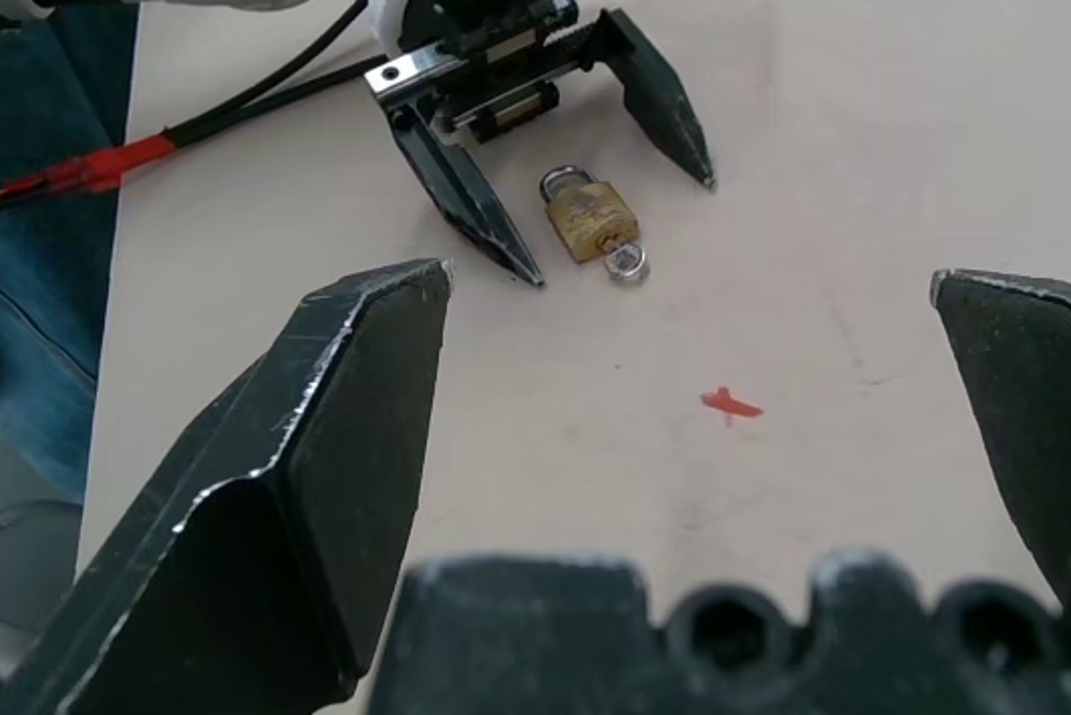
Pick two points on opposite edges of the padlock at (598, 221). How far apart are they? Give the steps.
Real size ≈ 2.4 cm
Edge pixels: (563, 243), (626, 206)
Apparent size = √((626 - 563)² + (243 - 206)²) = 73 px
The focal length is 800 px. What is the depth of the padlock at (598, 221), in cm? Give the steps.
Distance from the camera = focal length · real size / apparent size = 800 · 2.4 / 73 = 26.3 cm
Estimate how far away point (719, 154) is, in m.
0.289
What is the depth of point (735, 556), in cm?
18.6
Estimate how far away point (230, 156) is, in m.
0.340
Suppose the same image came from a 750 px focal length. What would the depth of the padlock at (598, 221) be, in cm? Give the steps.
Distance from the camera = focal length · real size / apparent size = 750 · 2.4 / 73 = 24.7 cm
